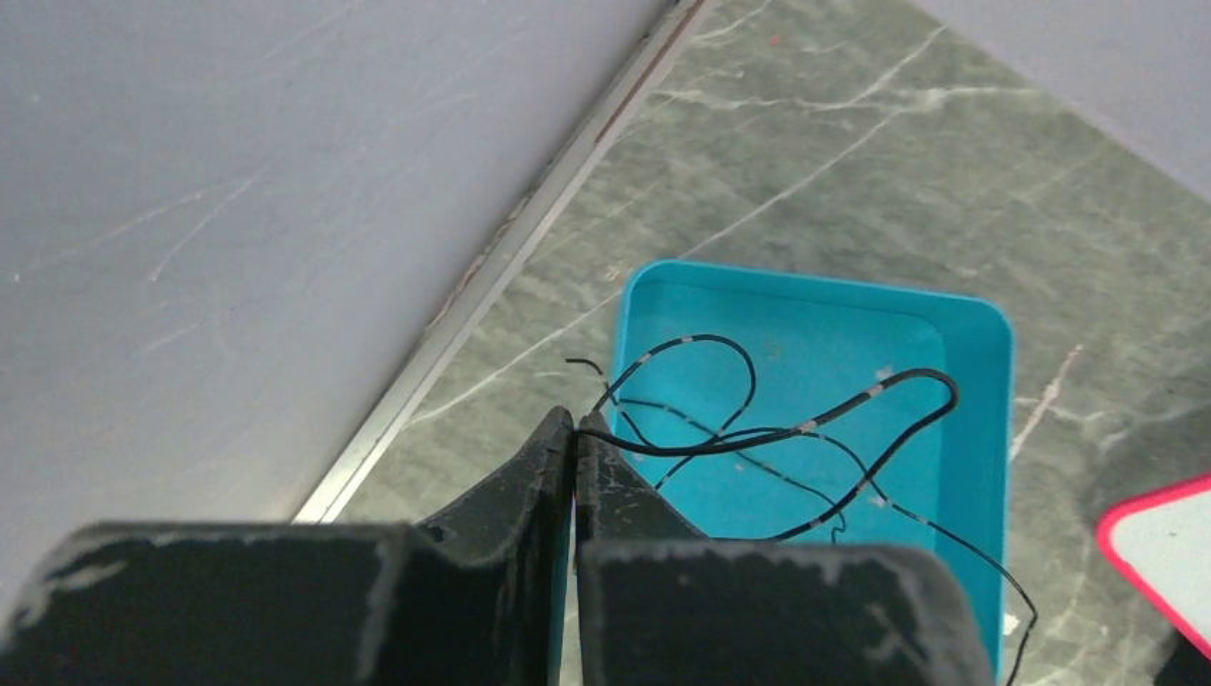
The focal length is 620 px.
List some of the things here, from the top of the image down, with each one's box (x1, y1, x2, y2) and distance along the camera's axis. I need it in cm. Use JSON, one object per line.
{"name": "blue plastic tray", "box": [614, 262, 1014, 667], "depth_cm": 33.4}
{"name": "white board with red edge", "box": [1098, 473, 1211, 657], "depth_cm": 28.9}

